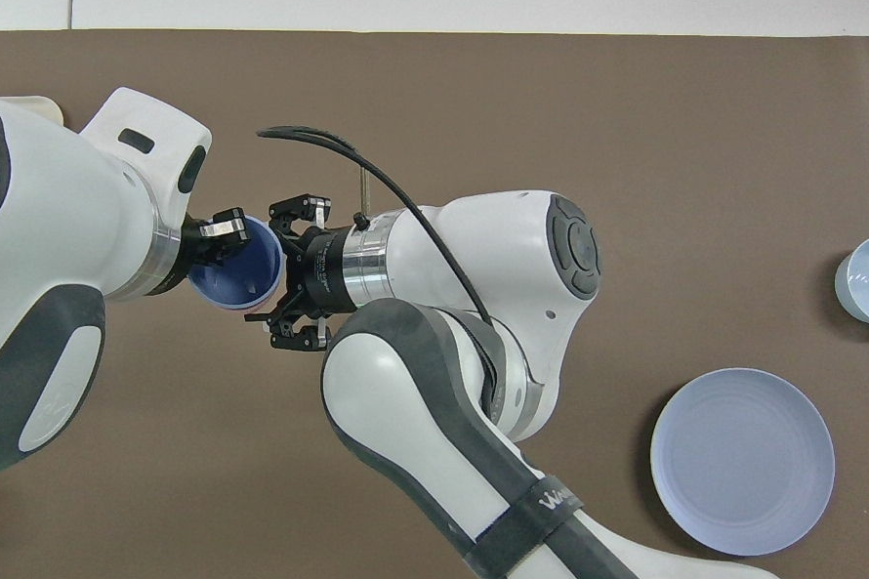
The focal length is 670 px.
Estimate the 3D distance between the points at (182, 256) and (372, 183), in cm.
47.0
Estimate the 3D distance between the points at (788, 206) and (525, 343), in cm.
66.0
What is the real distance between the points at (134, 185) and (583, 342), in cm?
64.7
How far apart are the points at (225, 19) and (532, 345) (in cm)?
69.3
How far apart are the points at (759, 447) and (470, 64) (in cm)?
61.3
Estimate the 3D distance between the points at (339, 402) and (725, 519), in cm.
66.6
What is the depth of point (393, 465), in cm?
37.7
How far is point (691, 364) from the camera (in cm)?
84.8
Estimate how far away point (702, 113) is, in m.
0.89
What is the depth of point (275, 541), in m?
0.83
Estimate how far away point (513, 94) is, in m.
0.89
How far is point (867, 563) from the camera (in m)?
0.82
